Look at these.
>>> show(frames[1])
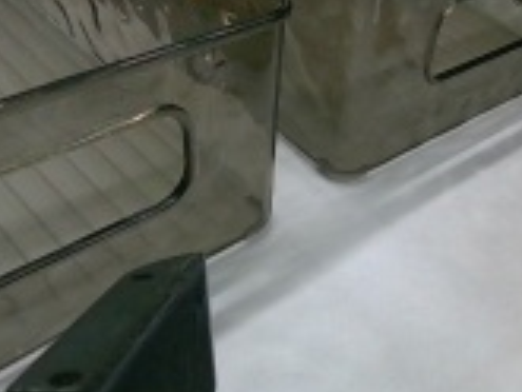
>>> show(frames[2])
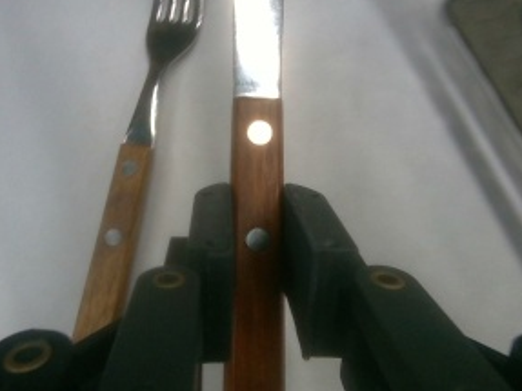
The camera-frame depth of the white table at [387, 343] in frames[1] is 19.4 cm.
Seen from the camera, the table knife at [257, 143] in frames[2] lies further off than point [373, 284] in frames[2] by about 2.5 cm.
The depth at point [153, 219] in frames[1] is 18.8 cm.
